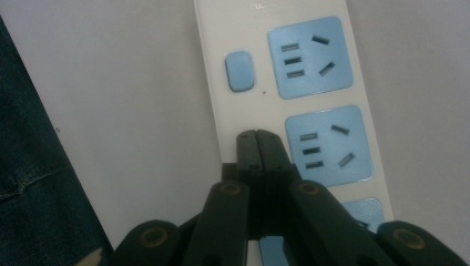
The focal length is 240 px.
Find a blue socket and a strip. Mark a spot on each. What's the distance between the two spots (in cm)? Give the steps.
Blue socket: at (325, 143), depth ≈ 10.7 cm
Strip: at (222, 111), depth ≈ 11.2 cm
Difference in the image plane ≈ 4.8 cm
Depth difference = 11.2 - 10.7 = 0.5 cm
Total distance = √(difference in the image plane² + depth difference²) = √(4.8² + 0.5²) = 4.8 cm
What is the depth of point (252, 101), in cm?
11.0
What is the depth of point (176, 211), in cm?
14.0
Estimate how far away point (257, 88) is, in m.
0.110
